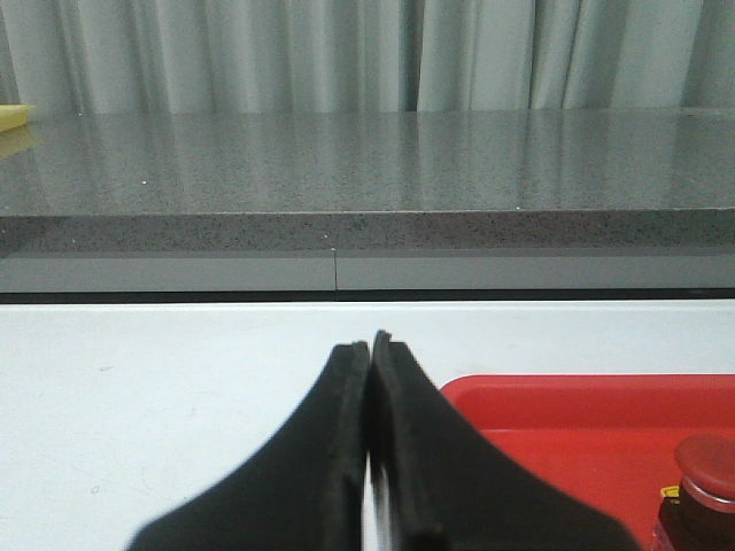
Estimate depth: the surface at (400,75).
1: 1681 mm 2: 971 mm
2
Estimate depth: the surface at (457,380).
1: 548 mm 2: 385 mm 3: 779 mm
2
Estimate depth: the surface at (654,431).
1: 237 mm 2: 375 mm
2
Estimate depth: the surface at (141,293).
1: 176 mm 2: 554 mm 3: 983 mm 4: 312 mm
2
